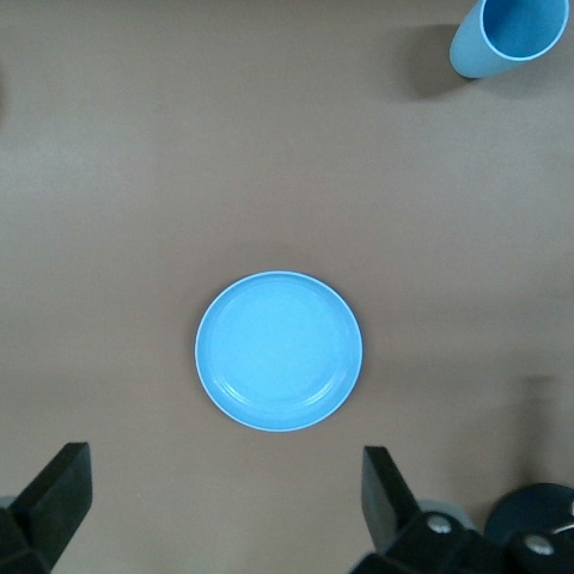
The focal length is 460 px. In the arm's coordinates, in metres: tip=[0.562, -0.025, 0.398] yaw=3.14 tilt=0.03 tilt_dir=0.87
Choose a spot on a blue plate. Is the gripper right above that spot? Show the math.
Blue plate: pixel (278, 347)
Going straight down, the gripper lands at: (256, 292)
Error right in the picture ≈ 0.025 m
Error up in the picture ≈ -0.069 m
Picture right, in the arm's axes = (cos(yaw), sin(yaw)) = (cos(3.14), sin(3.14)) = (-1.000, 0.002)
Picture up, in the arm's axes = (-sin(yaw), cos(yaw)) = (-0.002, -1.000)
Move = error right × picture right + error up × picture up = 0.025 × (-1.000, 0.002) + (-0.069) × (-0.002, -1.000) = (-0.025, 0.069) m
Target = tip + move = (0.562, -0.025) + (-0.025, 0.069) = (0.537, 0.044) m
Distance to move = √((-0.025)² + 0.069²) = 0.073 m
Lined up (within 0.02 m)? 0.073 ≥ 0.02, so no
